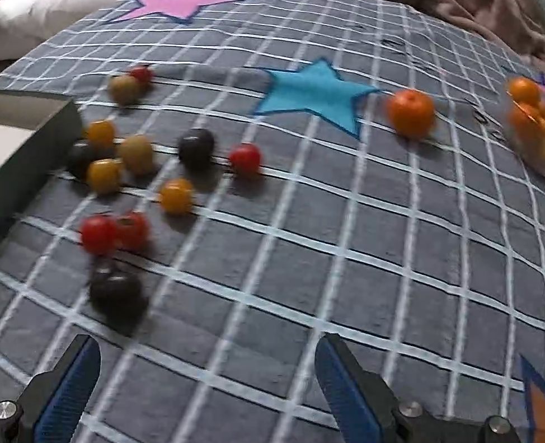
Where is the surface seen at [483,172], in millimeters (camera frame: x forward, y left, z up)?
(236, -171, 41)

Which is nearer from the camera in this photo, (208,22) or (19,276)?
(19,276)

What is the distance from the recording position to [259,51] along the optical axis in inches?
12.68

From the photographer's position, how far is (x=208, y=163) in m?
0.209

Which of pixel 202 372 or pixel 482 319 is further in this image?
pixel 482 319

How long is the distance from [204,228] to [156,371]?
0.081 metres

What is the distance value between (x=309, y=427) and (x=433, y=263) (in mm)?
113

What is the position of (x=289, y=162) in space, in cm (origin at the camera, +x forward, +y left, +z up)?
(22.3, -1.1, 3.8)

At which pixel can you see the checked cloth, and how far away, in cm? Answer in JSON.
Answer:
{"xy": [327, 260], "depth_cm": 18.0}

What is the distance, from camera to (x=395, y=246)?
18.8cm

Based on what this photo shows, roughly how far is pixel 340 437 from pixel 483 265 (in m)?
0.134

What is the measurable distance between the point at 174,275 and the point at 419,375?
13.3 centimetres

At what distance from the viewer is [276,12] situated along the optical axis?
41.0cm

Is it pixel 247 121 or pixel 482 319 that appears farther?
pixel 247 121

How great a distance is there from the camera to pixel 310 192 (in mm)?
208

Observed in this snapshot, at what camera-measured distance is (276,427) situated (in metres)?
0.128

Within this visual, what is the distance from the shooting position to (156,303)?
0.158 m

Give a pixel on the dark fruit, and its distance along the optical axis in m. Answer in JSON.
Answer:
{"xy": [116, 291], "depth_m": 0.141}

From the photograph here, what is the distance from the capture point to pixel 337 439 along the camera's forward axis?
12.5 centimetres
